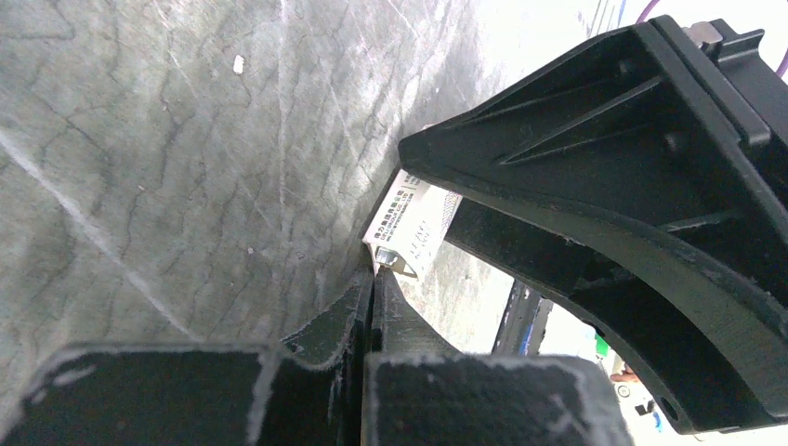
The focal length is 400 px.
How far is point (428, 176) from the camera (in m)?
0.14
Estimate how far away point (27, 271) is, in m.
0.07
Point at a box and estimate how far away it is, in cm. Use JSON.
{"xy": [410, 218], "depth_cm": 14.4}
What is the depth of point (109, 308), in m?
0.09
